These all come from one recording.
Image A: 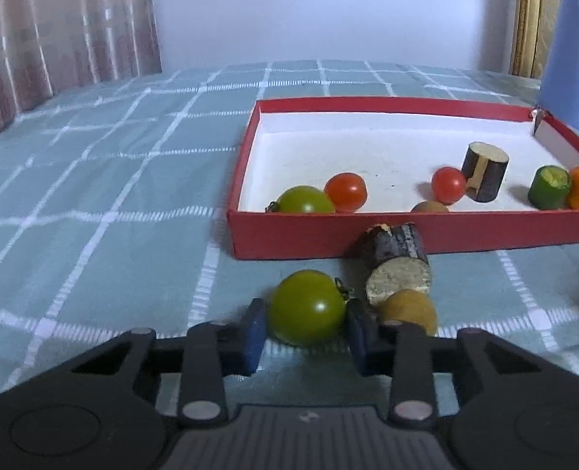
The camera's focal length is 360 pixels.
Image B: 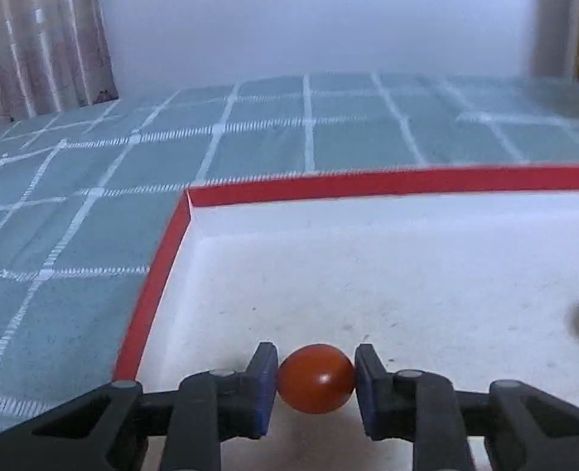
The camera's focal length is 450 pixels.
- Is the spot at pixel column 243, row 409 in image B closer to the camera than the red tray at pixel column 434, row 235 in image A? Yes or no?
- Yes
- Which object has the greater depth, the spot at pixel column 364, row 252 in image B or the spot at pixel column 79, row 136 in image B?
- The spot at pixel column 79, row 136 in image B
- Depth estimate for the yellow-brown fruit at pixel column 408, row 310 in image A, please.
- 5.6 inches
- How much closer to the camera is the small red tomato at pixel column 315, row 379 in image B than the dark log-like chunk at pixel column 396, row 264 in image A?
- 1.1 inches
